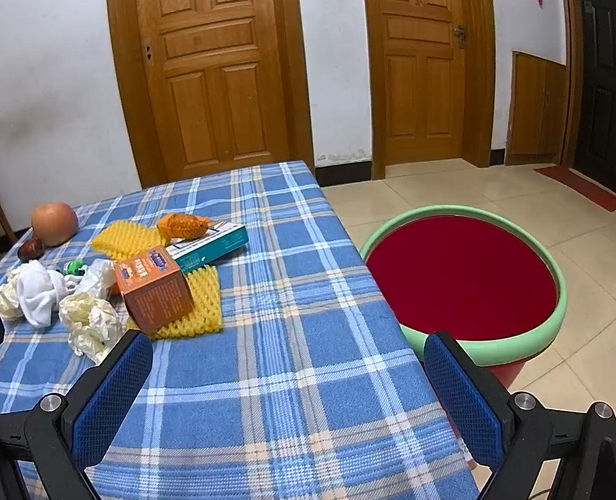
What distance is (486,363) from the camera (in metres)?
0.211

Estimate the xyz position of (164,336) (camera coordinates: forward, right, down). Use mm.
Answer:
(232, -113, 69)

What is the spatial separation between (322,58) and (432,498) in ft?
5.707

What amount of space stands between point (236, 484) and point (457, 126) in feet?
8.117

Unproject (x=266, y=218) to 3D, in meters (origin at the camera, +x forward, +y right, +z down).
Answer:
(0.388, -0.050, -0.038)

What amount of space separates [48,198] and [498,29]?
3.064m

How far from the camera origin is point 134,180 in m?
1.561

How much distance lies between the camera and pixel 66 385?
0.184 metres

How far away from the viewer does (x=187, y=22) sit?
4.476 ft

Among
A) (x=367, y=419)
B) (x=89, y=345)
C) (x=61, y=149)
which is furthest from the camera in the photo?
(x=61, y=149)

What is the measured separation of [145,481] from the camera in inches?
5.32

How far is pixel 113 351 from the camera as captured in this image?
0.086 meters

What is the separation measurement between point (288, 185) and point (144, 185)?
146.1 cm

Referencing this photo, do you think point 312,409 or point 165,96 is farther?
point 165,96

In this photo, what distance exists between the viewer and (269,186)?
471 mm

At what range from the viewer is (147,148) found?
157.4 centimetres

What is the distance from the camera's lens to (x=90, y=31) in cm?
105.7

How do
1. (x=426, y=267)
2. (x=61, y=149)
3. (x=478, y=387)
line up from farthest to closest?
(x=61, y=149), (x=426, y=267), (x=478, y=387)

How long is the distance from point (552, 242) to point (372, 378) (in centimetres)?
154.9

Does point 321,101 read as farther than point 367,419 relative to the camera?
Yes

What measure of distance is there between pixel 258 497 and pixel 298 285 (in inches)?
7.08

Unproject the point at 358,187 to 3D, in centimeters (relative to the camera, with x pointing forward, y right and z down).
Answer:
(183.0, 29.3, -36.0)

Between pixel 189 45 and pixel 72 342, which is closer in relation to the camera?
pixel 72 342
